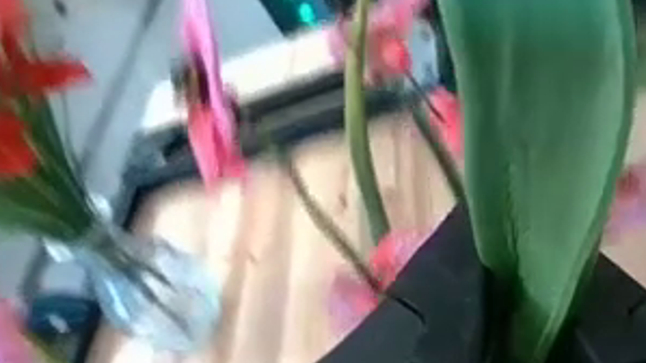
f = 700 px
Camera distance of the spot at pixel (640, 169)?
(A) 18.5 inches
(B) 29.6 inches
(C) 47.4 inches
(A)
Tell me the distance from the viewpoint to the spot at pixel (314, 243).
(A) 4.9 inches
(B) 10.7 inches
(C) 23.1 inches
(C)
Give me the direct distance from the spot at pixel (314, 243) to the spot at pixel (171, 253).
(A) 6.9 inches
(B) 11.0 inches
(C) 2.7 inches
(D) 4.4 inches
(D)
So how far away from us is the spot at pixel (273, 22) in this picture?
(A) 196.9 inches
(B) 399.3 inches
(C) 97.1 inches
(C)
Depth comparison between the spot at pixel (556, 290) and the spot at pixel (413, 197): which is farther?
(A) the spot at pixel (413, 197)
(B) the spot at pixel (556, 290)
(A)
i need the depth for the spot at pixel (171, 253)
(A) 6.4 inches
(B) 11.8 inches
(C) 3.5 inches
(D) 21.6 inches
(D)
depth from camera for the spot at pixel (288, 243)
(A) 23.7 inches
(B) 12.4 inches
(A)
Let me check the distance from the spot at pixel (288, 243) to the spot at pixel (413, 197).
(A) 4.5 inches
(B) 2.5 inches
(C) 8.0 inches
(A)
